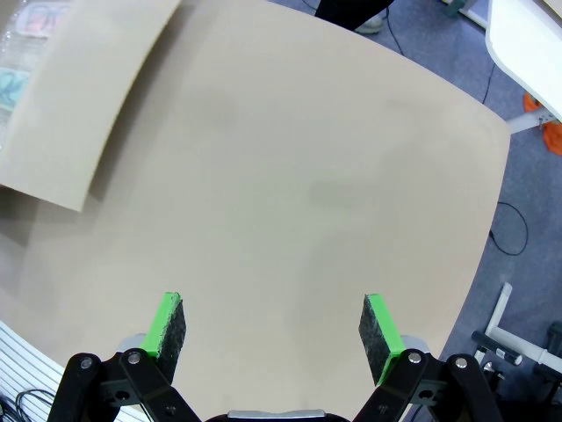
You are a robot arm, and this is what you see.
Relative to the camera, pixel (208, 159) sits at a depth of 14.5 in.
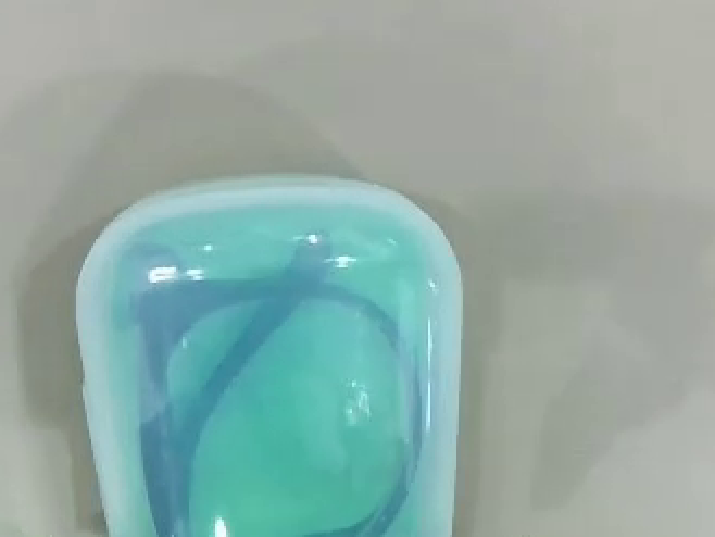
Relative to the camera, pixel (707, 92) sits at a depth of 5.8 in.
